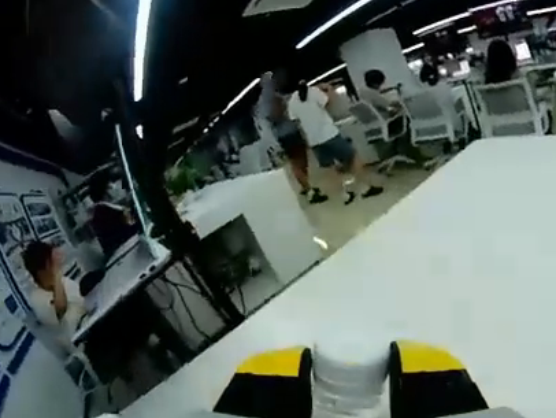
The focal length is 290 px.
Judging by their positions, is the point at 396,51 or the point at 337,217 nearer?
the point at 337,217

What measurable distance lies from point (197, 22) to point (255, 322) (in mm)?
3870

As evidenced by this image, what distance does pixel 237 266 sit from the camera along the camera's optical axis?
2.35m

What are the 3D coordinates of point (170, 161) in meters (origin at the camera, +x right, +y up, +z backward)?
(-1.985, 0.851, -4.967)

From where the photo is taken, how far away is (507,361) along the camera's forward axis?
6.63 inches

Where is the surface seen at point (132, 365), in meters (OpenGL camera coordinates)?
(-0.883, -0.841, -1.318)

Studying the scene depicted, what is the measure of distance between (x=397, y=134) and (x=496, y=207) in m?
3.22

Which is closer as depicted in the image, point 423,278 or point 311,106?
point 423,278

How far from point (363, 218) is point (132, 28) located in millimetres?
3129

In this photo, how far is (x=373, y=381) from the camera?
0.09m

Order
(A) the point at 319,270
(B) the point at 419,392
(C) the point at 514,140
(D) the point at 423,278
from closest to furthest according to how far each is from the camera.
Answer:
(B) the point at 419,392
(D) the point at 423,278
(A) the point at 319,270
(C) the point at 514,140

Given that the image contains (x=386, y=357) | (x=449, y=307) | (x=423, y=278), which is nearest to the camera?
(x=386, y=357)

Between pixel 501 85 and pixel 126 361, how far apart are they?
3190 millimetres

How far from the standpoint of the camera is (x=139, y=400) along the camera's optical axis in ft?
1.18

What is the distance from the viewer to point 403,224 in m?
0.51

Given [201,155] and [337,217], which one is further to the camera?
[201,155]

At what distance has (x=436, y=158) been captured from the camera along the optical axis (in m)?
2.98

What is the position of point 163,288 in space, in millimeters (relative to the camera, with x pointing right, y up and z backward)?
(-679, -439, -1539)

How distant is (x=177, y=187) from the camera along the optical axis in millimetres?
3163

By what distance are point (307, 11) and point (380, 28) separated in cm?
147.5

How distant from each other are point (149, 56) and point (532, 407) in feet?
14.68

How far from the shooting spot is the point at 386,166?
3.57 meters

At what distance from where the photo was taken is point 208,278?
750 mm
